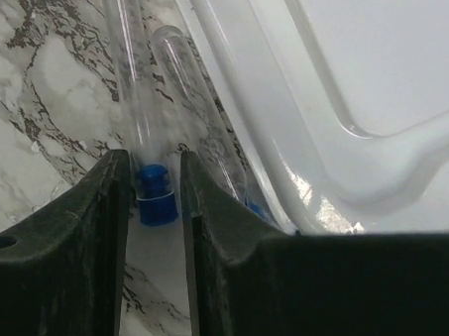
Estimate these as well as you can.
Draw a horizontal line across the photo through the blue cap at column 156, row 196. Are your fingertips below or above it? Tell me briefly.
The fingertips appear above the blue cap at column 156, row 196 in the photo.
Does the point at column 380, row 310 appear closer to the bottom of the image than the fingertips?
Yes.
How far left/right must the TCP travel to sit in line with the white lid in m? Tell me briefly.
Close to 0.078m to the right.
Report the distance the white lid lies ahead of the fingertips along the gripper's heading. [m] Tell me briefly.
0.014m from the fingertips.
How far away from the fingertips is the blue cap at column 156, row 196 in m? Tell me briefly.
The blue cap at column 156, row 196 is 0.013m away.
